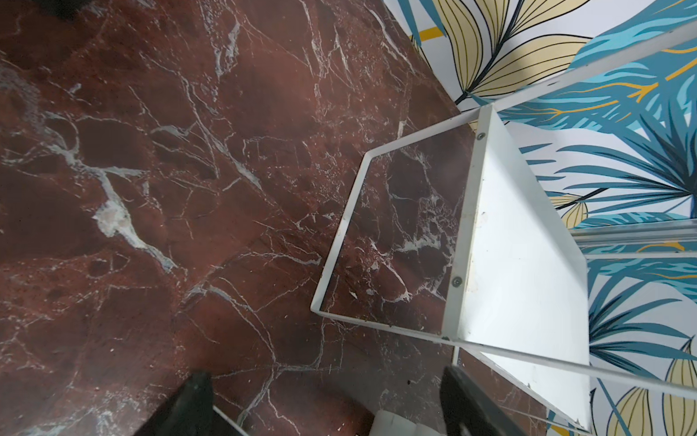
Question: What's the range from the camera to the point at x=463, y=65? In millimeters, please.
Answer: 563 millimeters, roughly.

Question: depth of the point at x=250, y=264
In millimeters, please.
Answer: 277 millimeters or so.

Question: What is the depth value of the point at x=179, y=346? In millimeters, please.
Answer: The camera is 230 millimeters from the point at x=179, y=346.

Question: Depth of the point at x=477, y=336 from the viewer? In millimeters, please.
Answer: Around 216 millimeters.

